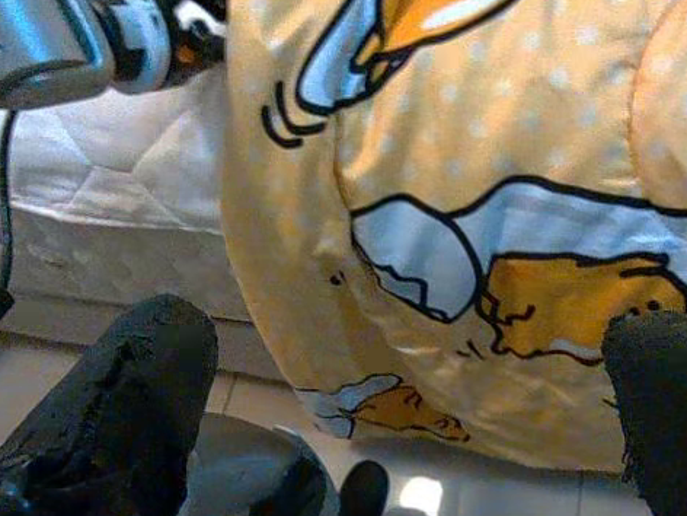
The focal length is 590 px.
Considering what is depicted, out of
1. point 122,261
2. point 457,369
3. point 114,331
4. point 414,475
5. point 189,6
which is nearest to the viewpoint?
point 114,331

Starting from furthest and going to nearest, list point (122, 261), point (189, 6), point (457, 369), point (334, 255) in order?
point (122, 261) > point (457, 369) > point (334, 255) > point (189, 6)

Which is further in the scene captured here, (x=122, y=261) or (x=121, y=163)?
(x=122, y=261)

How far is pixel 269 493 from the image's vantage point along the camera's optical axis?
1.583ft

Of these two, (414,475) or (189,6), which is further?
(414,475)

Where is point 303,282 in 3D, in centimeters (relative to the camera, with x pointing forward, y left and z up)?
(45.6, 3.1, -1.9)

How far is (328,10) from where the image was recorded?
0.345 metres

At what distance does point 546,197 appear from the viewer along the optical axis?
1.092ft

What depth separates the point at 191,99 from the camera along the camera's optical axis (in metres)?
0.455

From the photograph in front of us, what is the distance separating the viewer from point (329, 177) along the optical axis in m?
0.377

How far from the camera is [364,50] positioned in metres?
0.352

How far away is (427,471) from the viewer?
798mm

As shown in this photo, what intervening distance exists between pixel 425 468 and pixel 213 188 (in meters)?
0.515

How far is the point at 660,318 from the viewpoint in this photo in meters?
0.090

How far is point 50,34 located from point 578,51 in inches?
10.51

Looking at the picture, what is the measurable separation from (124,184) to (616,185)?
40.8cm

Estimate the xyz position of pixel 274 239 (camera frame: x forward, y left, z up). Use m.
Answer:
(0.430, 0.050, 0.013)

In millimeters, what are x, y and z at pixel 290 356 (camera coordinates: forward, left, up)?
(554, 50, -93)

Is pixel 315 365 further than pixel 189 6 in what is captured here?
Yes

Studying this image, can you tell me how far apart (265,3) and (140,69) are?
8.3 cm

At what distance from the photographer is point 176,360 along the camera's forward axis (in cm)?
8.7

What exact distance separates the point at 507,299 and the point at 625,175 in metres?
0.118

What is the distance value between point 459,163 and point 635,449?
265mm
